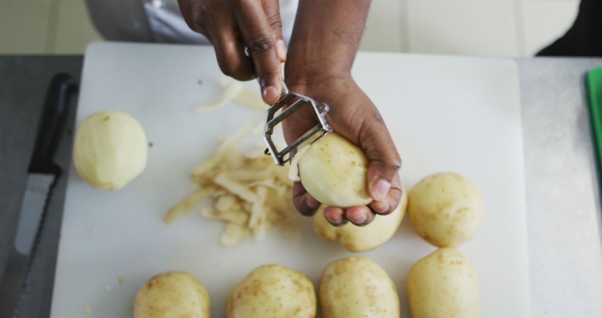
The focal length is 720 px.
### Determine the physical width of the black knife handle. Tell me briefly.
23 mm, roughly.

### What length does the black knife handle have? Tell me briefly.
around 105 mm

### What width must the gripper clear to close on the vegetable peeler at x=287, y=112? Tell me briefly.
Maybe 57 mm.

### Please tell me how long the potato at x=361, y=232 is. Tell me briefly.
Roughly 78 mm.

### Please report the distance between the lens and the vegetable peeler at x=287, y=112. Tell me briefly.
560 mm or so.

